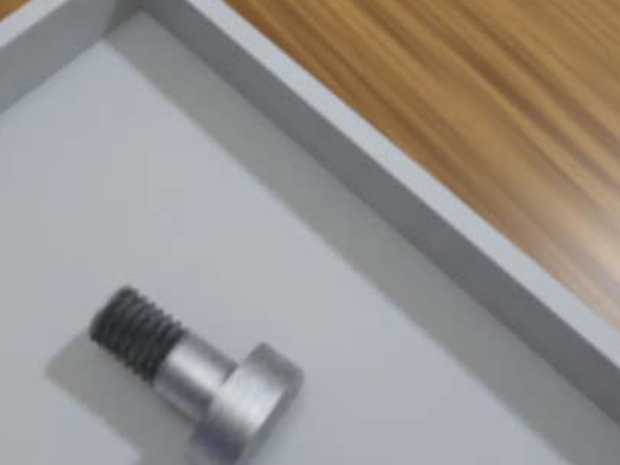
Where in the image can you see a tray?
[245,246]

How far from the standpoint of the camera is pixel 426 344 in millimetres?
200

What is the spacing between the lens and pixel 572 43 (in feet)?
0.798

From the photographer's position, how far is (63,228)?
0.666 ft

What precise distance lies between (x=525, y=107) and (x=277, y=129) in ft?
0.245

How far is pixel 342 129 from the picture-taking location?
193 mm

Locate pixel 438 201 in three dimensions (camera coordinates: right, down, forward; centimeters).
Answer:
(3.1, -0.8, 18.8)

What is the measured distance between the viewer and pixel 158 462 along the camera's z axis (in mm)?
184

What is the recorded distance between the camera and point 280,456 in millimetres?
187

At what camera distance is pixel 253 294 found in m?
0.201

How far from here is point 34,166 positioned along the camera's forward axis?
0.685 feet

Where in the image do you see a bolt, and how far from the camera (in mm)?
(201, 382), 169 mm

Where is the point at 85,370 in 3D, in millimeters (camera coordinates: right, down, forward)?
(-55, 34, 190)

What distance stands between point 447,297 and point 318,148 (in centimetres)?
5.2
